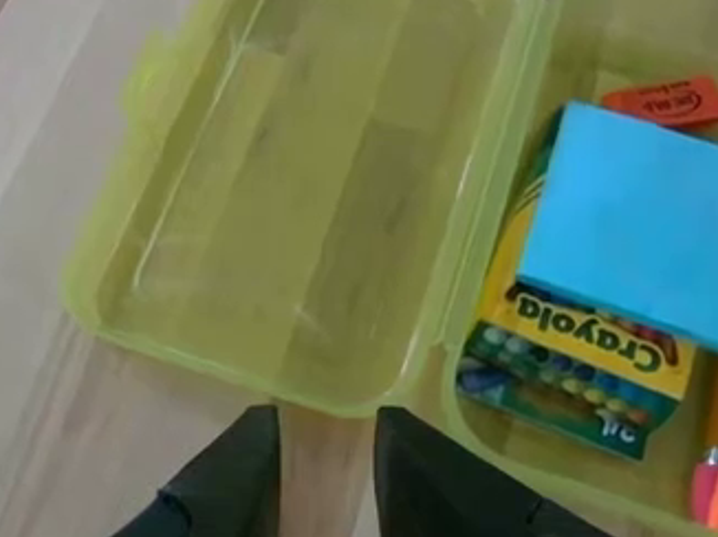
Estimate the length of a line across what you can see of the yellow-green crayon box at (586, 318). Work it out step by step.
Actual size ≈ 7.3 cm
Opposite edges: (487, 281), (693, 359)
Size in pixels = √((693 − 487)² + (359 − 281)²) = 220 px
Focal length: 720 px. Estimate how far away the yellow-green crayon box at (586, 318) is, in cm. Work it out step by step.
Distance = focal length × actual size ÷ size in pixels = 720 × 7.3 ÷ 220 = 23.9 cm
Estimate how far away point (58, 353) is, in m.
0.278
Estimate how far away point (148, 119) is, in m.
0.310
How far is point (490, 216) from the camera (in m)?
0.293
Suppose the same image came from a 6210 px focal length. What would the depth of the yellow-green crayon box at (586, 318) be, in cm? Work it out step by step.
Distance = focal length × actual size ÷ size in pixels = 6210 × 7.3 ÷ 220 = 206.1 cm
